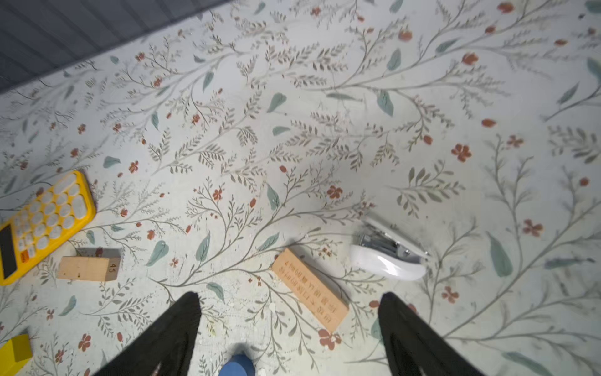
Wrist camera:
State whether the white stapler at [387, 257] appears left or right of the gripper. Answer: Right
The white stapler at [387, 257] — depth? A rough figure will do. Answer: 175 mm
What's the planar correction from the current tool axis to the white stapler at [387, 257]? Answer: Right by 83 mm, down by 43 mm
